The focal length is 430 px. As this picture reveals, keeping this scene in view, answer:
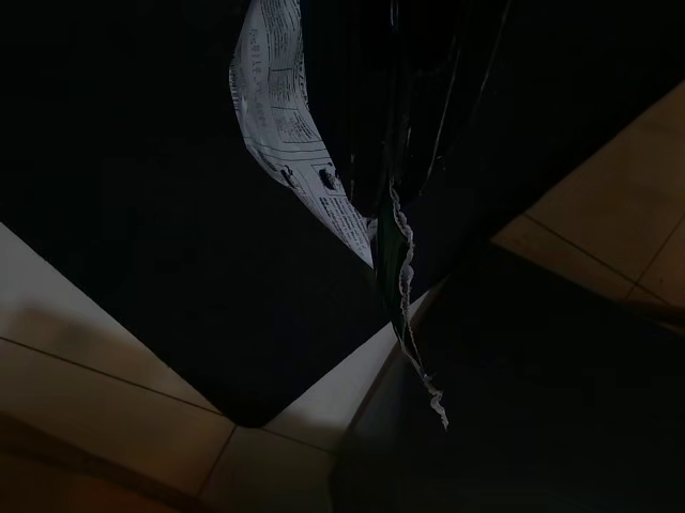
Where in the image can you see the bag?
[284, 128]

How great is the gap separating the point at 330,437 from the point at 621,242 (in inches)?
27.39

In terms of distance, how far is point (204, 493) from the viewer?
0.819m

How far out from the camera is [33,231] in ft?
2.021

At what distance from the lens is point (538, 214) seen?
0.793 meters

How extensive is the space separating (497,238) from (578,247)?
0.186m

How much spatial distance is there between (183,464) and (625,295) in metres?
0.937

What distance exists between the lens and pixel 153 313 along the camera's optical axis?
0.685 m

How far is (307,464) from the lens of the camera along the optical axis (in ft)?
2.773

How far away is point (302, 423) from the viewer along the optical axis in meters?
0.810

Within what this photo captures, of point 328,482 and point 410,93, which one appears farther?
point 328,482

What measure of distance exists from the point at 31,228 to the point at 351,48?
2.338ft

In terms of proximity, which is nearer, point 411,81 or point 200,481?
point 411,81

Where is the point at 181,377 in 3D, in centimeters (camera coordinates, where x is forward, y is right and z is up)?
(73.3, -28.1, -19.7)

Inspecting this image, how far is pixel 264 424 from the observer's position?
794mm

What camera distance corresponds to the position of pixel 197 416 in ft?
2.501

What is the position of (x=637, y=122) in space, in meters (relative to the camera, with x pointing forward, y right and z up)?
(0.796, 0.550, 0.267)
